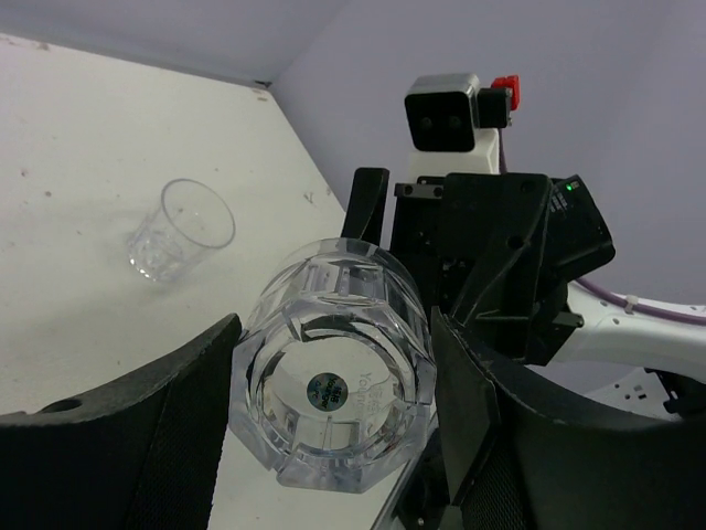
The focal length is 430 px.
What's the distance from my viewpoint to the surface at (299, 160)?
Around 84.1 centimetres.
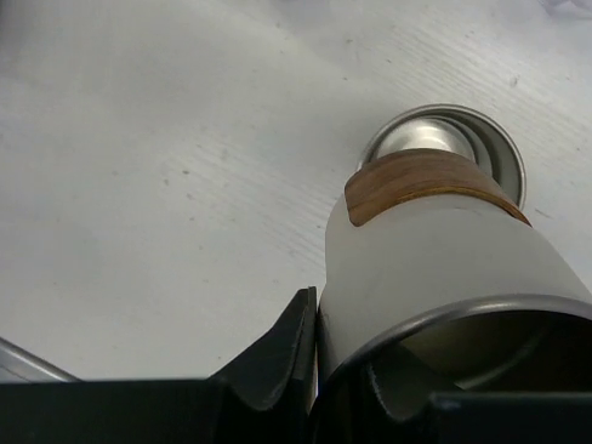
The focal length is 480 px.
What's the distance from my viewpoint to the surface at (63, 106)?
Around 32.9 centimetres.
